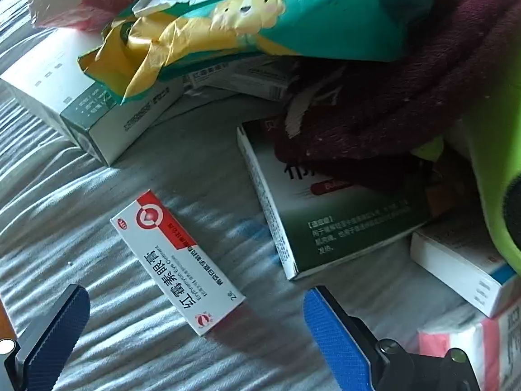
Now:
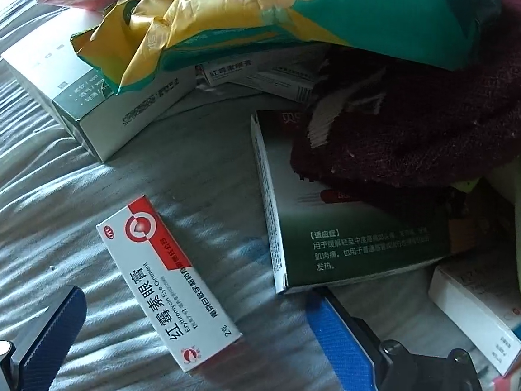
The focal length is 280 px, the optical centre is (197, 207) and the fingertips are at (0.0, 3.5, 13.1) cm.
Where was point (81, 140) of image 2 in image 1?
[88, 148]
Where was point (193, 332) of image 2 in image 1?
[204, 300]
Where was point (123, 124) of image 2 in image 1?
[124, 130]
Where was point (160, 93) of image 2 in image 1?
[154, 101]
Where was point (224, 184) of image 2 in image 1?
[217, 176]
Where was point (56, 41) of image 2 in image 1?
[53, 61]
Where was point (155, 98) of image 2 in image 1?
[151, 105]
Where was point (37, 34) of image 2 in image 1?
[32, 55]
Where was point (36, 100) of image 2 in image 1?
[38, 116]
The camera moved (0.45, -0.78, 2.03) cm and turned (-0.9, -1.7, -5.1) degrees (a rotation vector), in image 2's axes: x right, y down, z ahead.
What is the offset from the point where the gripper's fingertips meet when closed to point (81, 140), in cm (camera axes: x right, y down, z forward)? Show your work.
Same point in image 1: (88, 148)
Lens distortion: too large to triangulate
Depth by eye ≈ 14.0 cm
Right of the camera ≈ -6.3 cm
Down from the camera ≈ -3.7 cm
Offset = (right, down, depth) − fingertips = (-6.3, -3.7, 14.0) − (0.0, 3.5, 13.1) = (-6.3, -7.2, 0.9) cm
Would closing now pinch that exact spot? no
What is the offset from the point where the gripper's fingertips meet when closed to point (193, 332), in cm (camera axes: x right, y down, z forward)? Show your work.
Same point in image 1: (204, 300)
Lens distortion: too large to triangulate
Depth by eye ≈ 9.6 cm
Right of the camera ≈ -0.1 cm
Down from the camera ≈ 4.6 cm
Offset = (right, down, depth) − fingertips = (-0.1, 4.6, 9.6) − (0.0, 3.5, 13.1) = (-0.1, 1.1, -3.5) cm
Would closing now pinch that exact spot? maybe
